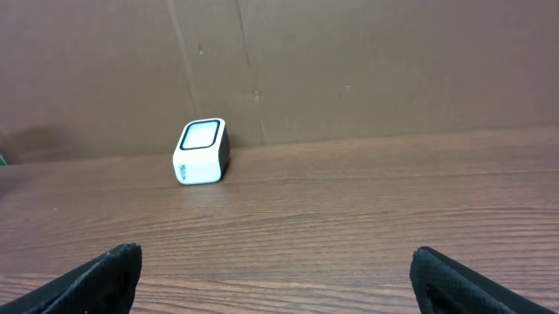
The camera is separated from pixel column 413, row 198 by 39.2 centimetres.
From the viewpoint of this photo, pixel column 269, row 258 is 33.9 centimetres away.
The camera depth at pixel column 543, row 125 is 51.1 centimetres.
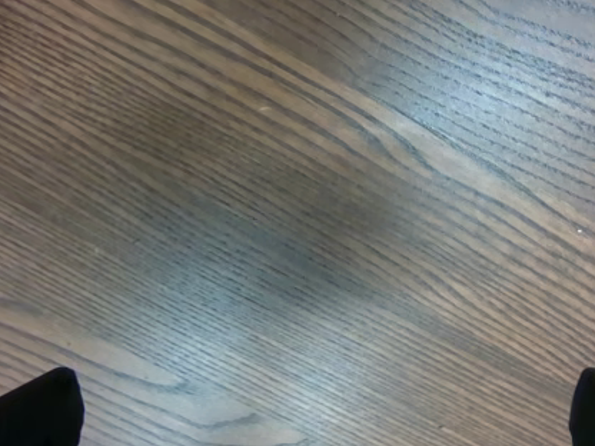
The camera is separated from pixel column 581, row 67 by 18.0 centimetres.
From the viewpoint of this photo, pixel column 475, row 187 is 19.7 centimetres away.
The camera depth at pixel column 288, row 77 is 19.1 centimetres.
